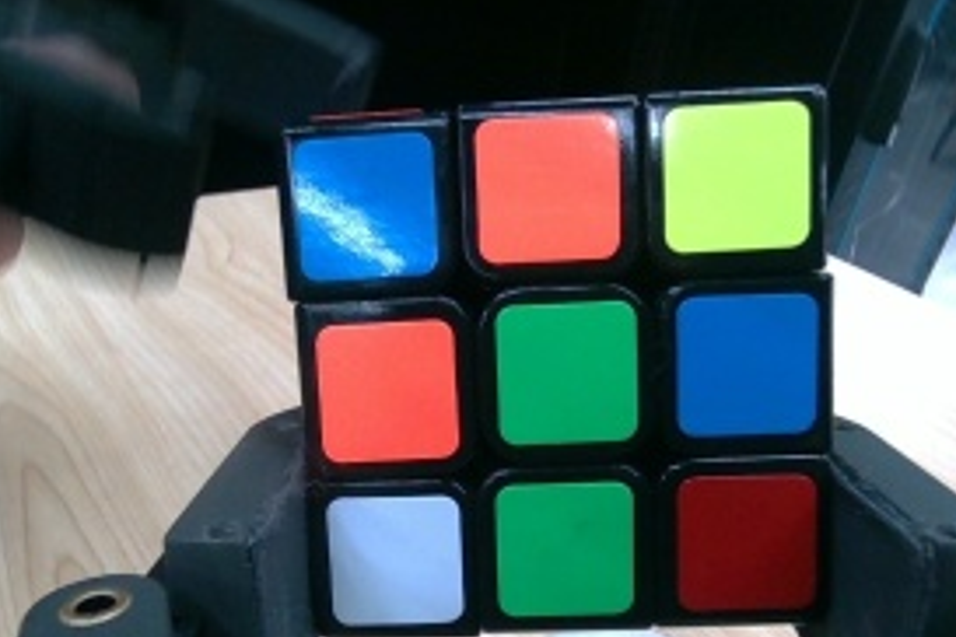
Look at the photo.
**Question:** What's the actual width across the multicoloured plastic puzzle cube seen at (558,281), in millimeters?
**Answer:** 57 mm.

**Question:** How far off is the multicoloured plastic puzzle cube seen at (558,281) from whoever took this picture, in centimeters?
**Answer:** 8.1 cm.

